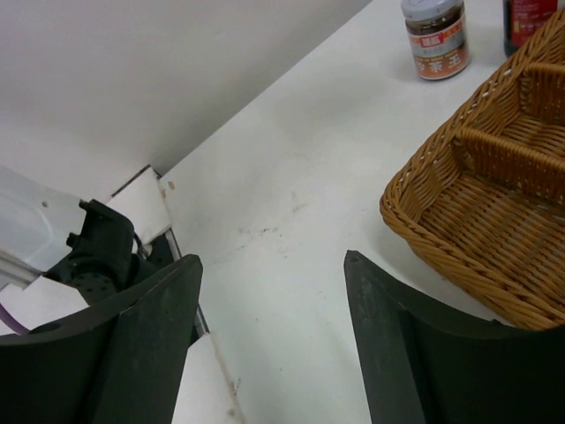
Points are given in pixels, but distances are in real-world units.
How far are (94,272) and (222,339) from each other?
145mm

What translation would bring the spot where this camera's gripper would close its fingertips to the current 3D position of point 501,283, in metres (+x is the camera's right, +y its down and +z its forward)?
(0.142, 0.024, 0.066)

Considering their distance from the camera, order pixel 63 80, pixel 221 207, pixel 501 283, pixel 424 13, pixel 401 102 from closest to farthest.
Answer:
1. pixel 501 283
2. pixel 424 13
3. pixel 401 102
4. pixel 221 207
5. pixel 63 80

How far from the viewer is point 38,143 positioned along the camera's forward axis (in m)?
0.557

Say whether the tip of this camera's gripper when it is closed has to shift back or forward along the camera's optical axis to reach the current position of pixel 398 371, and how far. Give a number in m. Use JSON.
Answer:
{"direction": "back", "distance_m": 0.068}

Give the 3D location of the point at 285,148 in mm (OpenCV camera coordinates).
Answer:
(2, -94, 496)

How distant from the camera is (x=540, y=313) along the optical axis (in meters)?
0.199

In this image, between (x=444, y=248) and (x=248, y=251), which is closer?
(x=444, y=248)

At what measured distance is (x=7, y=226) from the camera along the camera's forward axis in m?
0.294

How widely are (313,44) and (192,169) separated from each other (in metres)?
0.347

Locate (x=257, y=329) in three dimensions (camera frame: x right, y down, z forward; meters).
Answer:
(-0.027, 0.116, 0.353)

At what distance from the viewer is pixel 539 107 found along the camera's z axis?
0.313 metres

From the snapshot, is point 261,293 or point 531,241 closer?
point 531,241

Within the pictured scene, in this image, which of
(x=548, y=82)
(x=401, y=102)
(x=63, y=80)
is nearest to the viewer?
(x=548, y=82)

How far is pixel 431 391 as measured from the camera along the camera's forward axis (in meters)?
0.063

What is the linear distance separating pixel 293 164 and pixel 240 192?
0.085m

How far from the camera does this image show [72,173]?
61.0 centimetres

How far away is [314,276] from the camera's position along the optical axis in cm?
35.5

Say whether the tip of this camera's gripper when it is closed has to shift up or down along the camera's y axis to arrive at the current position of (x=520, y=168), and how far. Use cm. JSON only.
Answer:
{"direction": "up", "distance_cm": 5.5}

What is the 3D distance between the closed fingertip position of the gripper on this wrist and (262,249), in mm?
262

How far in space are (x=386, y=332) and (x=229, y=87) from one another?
0.638 metres

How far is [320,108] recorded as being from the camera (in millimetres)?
511

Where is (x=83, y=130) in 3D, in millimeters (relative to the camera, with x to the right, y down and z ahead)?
(-337, -142, 578)

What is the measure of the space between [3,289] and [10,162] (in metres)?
0.296

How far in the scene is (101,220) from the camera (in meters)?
0.358

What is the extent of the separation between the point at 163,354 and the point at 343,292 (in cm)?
24.7

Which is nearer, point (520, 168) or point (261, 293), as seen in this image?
point (520, 168)
